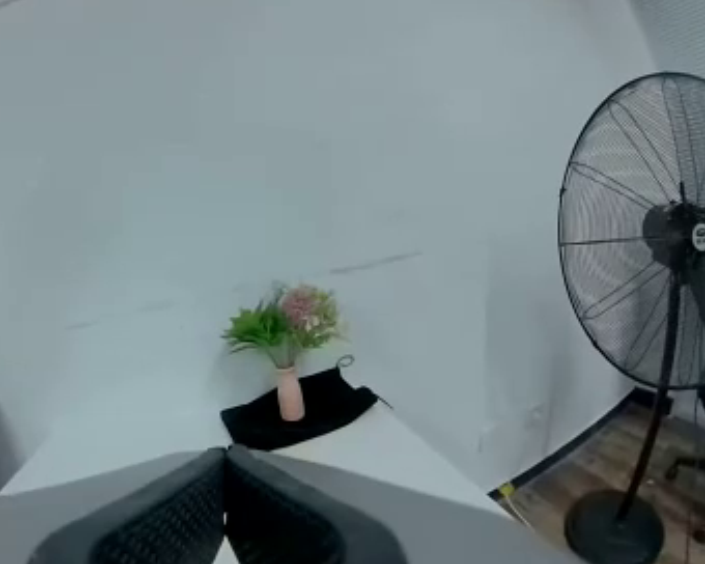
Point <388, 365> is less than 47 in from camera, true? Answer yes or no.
yes
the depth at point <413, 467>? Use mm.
501 mm or so.
